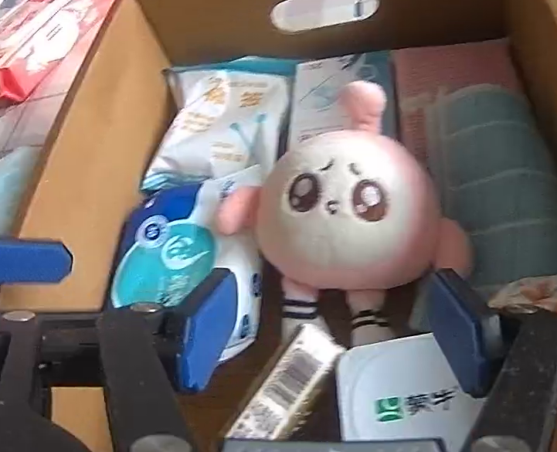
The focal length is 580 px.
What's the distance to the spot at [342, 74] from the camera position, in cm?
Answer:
40.1
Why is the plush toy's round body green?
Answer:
The plush toy's round body isn't green; it is pink and white.
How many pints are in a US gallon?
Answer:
8 pints
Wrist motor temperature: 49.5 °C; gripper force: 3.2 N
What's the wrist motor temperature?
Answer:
The wrist motor temperature is 49.5 °C.
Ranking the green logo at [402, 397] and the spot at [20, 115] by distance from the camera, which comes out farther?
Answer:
spot at [20, 115]
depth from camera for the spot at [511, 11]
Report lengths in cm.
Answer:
35.7
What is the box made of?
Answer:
The box seems to be made of cardboard.
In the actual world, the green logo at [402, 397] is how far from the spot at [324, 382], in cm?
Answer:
3.7
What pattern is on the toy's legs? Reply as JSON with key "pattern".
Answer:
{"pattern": "stripes"}
